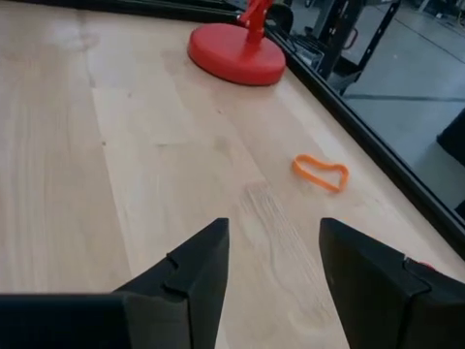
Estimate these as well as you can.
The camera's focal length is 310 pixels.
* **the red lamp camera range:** 44 cm
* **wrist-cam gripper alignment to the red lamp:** 3 cm left, 7 cm up
